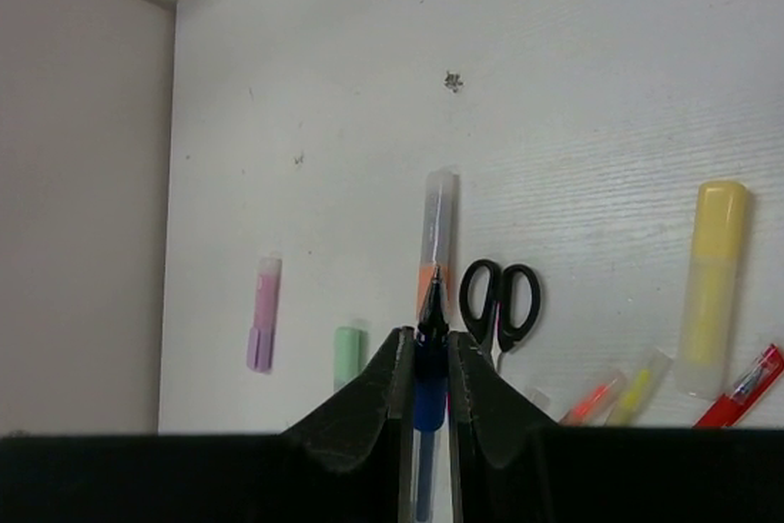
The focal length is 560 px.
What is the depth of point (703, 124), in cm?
32.3
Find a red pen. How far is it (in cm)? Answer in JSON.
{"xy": [757, 379], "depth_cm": 28.9}
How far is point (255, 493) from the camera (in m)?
0.03
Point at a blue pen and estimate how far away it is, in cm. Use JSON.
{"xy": [431, 338], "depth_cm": 13.9}
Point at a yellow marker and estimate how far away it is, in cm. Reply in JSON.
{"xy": [719, 205], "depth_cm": 29.9}
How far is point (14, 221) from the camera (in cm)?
62.8
